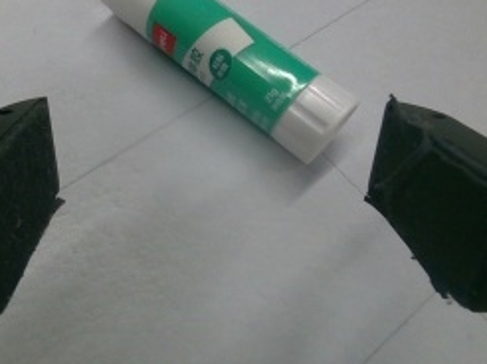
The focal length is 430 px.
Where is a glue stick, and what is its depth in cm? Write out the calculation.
Location: (290, 99)
Opposite edges: (198, 78), (243, 20)
Apparent size = √((243 - 198)² + (78 - 20)²) = 73 px
Physical size ≈ 2.3 cm
Distance from the camera = focal length × physical size / apparent size = 430 × 2.3 / 73 = 13.5 cm
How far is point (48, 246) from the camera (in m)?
0.128
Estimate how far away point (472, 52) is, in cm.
16.5
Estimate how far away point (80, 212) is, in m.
0.132
